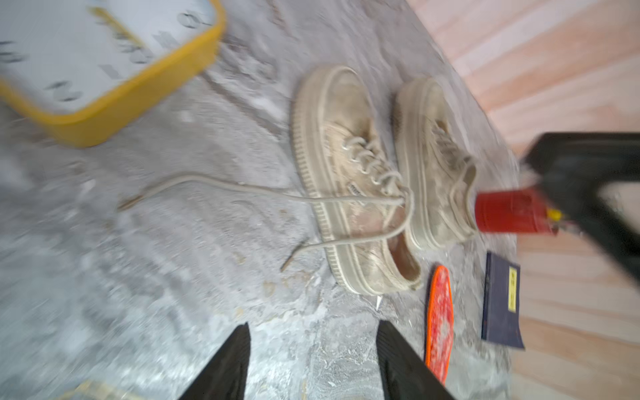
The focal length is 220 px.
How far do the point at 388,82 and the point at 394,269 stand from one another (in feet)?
0.90

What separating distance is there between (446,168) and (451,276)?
21.7 centimetres

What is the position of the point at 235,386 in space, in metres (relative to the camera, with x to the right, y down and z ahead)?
(-0.027, 0.059, 0.077)

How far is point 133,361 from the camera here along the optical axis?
0.17 meters

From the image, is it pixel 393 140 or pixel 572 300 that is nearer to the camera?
pixel 393 140

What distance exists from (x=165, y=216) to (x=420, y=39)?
480 millimetres

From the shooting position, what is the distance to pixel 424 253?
373 millimetres

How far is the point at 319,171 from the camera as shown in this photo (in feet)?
0.75

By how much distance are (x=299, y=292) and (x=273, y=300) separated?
3.0cm

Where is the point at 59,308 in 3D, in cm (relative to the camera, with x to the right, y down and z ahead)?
(-16.7, 6.3, 14.6)

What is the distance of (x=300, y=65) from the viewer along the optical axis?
26.2cm

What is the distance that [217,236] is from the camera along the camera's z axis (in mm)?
202

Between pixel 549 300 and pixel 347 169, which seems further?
pixel 549 300

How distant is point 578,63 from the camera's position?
0.46 meters

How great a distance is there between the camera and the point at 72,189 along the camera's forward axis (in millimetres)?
153

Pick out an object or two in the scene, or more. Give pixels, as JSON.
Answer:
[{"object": "beige lace-up shoe", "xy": [346, 180]}]

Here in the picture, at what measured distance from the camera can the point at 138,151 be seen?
17.4 centimetres

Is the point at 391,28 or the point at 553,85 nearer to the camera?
the point at 391,28
